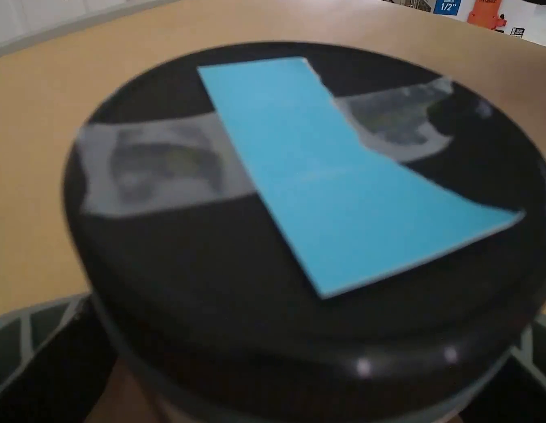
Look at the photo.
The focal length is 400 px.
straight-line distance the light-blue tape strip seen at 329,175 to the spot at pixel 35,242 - 0.132 meters
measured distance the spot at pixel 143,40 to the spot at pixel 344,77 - 0.257 meters
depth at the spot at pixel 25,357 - 0.069 meters
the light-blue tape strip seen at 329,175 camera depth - 0.050 meters
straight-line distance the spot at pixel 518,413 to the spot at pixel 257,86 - 0.074 meters
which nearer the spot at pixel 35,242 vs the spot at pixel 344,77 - the spot at pixel 344,77
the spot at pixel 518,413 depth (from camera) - 0.065 meters
